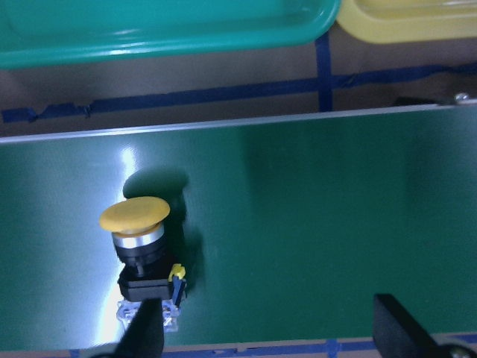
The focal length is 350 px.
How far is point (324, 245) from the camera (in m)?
0.21
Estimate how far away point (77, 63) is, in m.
0.23
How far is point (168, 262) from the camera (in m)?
0.20
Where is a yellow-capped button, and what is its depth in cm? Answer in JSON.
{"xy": [135, 215], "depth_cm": 19.1}
